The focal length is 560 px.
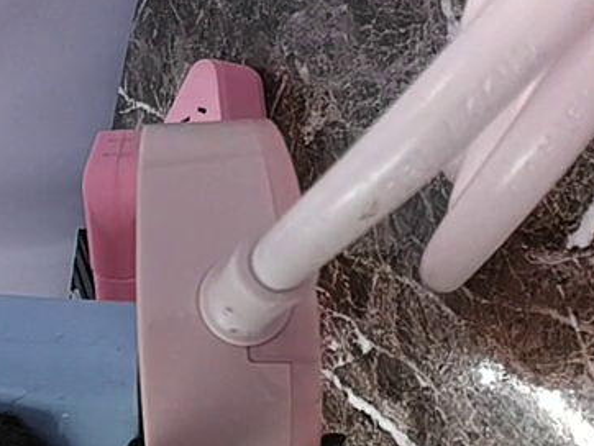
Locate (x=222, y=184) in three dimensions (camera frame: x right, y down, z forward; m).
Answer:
(-0.013, -0.007, 0.095)

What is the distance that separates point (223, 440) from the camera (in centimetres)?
8.2

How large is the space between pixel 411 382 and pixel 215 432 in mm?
130

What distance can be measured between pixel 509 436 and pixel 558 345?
0.115 ft

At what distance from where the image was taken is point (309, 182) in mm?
249

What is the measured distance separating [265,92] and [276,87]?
0.43 inches

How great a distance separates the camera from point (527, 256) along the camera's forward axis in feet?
0.520

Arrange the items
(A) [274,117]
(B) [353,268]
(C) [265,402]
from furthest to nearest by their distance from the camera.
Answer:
(A) [274,117] > (B) [353,268] > (C) [265,402]

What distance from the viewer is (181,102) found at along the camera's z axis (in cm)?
27.9

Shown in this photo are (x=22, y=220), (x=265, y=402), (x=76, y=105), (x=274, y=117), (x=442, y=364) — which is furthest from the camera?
(x=22, y=220)

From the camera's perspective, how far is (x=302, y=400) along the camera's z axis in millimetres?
85

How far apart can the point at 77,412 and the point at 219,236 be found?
0.128ft

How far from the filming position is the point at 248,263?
7.7 cm

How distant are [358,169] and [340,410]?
0.189m

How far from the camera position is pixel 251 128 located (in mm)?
106

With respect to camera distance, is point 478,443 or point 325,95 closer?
point 478,443

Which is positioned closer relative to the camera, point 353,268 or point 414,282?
point 414,282

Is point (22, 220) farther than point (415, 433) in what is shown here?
Yes

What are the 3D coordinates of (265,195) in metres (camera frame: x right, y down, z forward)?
(-0.005, -0.005, 0.094)

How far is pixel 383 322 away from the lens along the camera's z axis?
21.0 centimetres

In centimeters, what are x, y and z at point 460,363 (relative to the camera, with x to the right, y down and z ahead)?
(5.5, 4.7, 17.9)

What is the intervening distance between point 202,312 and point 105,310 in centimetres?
2.5

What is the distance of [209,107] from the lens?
0.855 feet
